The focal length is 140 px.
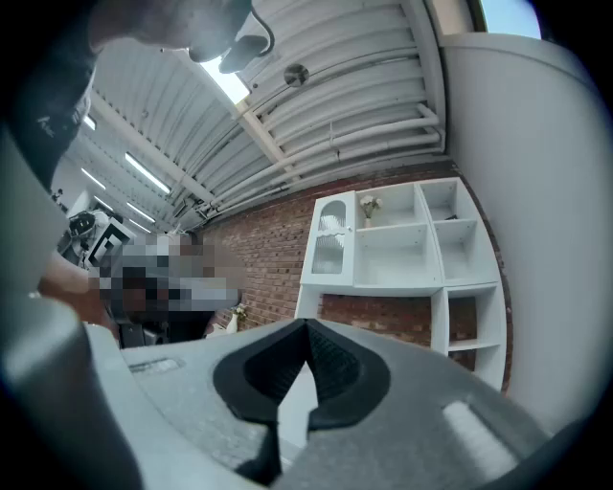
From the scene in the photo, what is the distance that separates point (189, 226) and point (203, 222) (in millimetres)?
1141

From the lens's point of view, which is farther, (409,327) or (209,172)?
(209,172)

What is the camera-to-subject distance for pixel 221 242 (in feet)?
8.15

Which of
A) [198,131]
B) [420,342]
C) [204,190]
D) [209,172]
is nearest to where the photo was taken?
[420,342]

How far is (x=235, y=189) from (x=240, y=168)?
1.543 feet

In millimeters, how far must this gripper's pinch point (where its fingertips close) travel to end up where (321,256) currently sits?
766

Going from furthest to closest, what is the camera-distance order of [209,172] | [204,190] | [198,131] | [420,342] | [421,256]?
1. [204,190]
2. [209,172]
3. [198,131]
4. [421,256]
5. [420,342]

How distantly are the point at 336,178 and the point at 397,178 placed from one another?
29.04 inches

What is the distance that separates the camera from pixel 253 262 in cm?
171.0

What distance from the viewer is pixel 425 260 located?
71.2 cm

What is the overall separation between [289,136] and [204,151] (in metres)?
1.66

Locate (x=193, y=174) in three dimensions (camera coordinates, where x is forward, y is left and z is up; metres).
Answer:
(2.556, 2.510, 1.571)

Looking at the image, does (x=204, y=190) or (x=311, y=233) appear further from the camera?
(x=204, y=190)

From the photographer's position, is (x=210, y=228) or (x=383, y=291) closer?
(x=383, y=291)

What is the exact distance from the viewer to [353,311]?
3.020 feet

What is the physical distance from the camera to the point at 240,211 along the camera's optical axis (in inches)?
106.50

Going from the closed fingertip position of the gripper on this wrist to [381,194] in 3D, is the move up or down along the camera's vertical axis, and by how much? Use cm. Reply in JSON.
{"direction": "up", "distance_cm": 40.9}

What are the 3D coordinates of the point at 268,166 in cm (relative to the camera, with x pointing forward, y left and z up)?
(215.3, 61.7, 129.3)

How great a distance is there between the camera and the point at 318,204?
110.3 cm

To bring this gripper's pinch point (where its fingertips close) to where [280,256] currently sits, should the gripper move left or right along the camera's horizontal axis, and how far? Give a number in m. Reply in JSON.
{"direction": "left", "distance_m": 0.276}

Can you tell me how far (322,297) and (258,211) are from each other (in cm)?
180.2

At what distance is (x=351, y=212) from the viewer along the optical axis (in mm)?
904

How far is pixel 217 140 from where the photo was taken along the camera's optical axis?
1.80 meters

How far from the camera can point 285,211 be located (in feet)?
6.26

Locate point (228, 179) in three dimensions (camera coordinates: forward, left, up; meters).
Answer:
(2.571, 1.577, 1.327)

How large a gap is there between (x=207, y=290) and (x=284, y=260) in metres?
1.34

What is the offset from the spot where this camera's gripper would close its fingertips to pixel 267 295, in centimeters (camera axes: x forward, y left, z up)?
(125.4, 37.6, -44.7)
